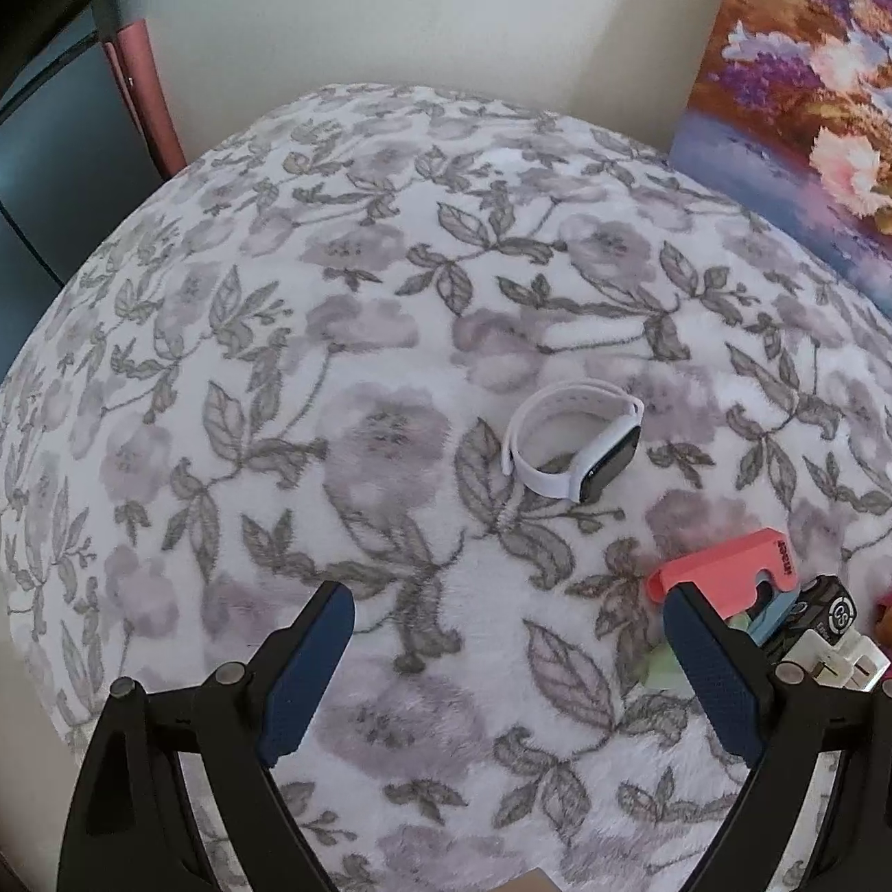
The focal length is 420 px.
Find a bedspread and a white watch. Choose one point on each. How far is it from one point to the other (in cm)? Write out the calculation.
Bedspread: pixel (269, 394), depth ≈ 19.6 cm
White watch: pixel (608, 453), depth ≈ 16.3 cm
Offset across the image ≈ 17.0 cm
Depth offset = 19.6 - 16.3 = 3.3 cm
Total distance = sqrt(offset across the image^2 + depth offset^2) = sqrt(17.0^2 + 3.3^2) = 17.3 cm
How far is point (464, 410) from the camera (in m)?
0.196
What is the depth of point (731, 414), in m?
0.204
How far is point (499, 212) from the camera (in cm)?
25.0
